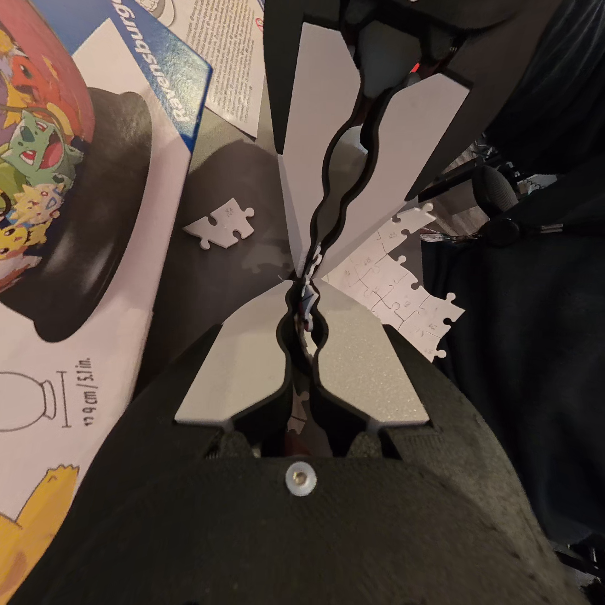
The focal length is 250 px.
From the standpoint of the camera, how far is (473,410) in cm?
6.5

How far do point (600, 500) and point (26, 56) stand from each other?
471 millimetres

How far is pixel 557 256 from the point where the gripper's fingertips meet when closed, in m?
0.274

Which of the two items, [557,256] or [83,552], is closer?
[83,552]

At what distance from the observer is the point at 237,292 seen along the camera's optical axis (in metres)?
0.150

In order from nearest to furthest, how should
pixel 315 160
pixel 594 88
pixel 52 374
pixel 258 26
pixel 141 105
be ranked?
pixel 52 374
pixel 141 105
pixel 315 160
pixel 258 26
pixel 594 88

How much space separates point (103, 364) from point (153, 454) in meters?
0.029

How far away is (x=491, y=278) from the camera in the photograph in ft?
0.924

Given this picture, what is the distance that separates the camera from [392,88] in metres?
0.098

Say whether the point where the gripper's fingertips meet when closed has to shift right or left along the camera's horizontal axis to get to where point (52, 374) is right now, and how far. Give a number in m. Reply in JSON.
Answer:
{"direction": "left", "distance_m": 0.061}

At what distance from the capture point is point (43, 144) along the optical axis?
6.8 cm

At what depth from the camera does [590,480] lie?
23.5cm

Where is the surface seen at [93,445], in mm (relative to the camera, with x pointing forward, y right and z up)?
(64, -53, -36)

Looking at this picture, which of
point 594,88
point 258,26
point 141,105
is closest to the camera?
point 141,105

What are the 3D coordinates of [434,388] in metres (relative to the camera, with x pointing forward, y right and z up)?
(0.071, 0.037, -0.024)

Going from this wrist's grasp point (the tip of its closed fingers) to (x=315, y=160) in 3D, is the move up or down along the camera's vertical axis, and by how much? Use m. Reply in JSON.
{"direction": "up", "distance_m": 0.050}

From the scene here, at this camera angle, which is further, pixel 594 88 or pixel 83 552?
pixel 594 88

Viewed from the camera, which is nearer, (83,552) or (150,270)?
(83,552)

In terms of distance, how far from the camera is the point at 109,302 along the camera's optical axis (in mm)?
72

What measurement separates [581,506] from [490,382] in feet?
0.485

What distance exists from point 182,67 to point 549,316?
1.078 feet

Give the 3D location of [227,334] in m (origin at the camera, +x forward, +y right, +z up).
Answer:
(0.090, -0.026, -0.011)

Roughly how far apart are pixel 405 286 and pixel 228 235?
13.5 centimetres

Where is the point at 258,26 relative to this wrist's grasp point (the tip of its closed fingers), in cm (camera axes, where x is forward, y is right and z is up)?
(6.0, -3.5, 21.0)

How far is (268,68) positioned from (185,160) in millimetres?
46

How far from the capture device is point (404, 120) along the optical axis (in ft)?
0.317

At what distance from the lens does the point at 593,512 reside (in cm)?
25.5
